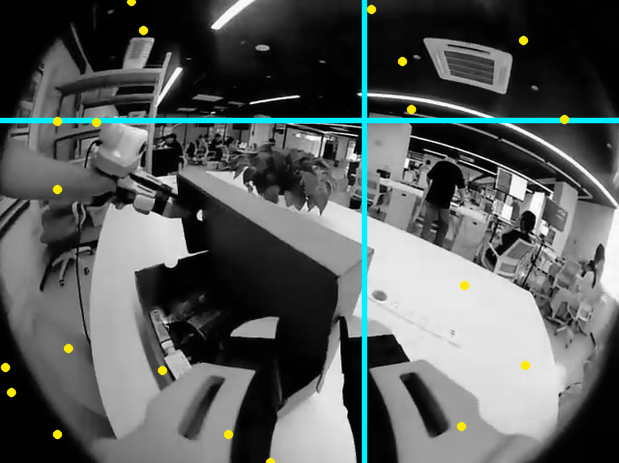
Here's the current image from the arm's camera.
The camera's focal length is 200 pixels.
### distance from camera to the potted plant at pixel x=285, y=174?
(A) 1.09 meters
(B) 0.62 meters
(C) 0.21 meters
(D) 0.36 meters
B

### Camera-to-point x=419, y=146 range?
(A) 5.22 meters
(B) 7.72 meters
A

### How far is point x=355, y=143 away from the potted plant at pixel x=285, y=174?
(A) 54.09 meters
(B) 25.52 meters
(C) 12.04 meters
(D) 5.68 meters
D

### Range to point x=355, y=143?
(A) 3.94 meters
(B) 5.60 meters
B

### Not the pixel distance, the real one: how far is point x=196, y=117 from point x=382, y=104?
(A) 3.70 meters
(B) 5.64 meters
B

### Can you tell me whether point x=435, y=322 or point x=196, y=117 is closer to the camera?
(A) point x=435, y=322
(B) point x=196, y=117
A

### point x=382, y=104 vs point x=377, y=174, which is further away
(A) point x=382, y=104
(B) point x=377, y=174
A

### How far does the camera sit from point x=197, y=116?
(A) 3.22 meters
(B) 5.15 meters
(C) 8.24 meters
B

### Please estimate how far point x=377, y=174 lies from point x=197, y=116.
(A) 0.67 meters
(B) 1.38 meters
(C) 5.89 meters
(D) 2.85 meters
C

